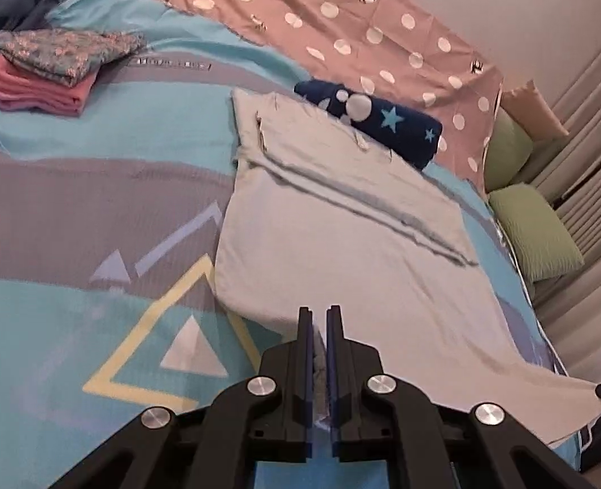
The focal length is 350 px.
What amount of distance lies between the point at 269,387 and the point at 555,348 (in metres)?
1.619

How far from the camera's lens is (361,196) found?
0.449m

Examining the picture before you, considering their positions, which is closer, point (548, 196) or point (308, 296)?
point (308, 296)

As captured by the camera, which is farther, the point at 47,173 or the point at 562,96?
the point at 562,96

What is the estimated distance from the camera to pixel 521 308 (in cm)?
67.0

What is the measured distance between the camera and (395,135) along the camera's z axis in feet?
2.375

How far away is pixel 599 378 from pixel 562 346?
0.244 meters

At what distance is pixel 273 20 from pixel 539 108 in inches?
50.22

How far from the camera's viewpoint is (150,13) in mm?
659

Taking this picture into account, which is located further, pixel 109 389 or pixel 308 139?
pixel 308 139

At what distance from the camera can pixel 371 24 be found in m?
1.108

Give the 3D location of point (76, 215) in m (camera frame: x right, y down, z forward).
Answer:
(-0.203, -0.023, 0.267)

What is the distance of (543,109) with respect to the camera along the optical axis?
127.1 cm

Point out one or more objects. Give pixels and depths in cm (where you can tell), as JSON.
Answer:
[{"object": "pale grey garment", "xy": [355, 235], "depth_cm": 39.4}, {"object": "white-dotted dusty-pink sheet", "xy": [327, 3], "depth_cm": 104.7}, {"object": "navy star-print cloth", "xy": [372, 125], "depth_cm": 72.9}, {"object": "blue patterned bedspread", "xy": [16, 257]}, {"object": "turquoise-and-grey bedspread", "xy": [16, 223]}]

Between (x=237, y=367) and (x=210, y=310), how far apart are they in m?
0.046

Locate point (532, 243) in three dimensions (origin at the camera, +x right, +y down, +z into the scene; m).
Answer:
(0.904, 0.006, 1.142)

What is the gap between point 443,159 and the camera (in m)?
1.174

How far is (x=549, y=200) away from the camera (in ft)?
4.645
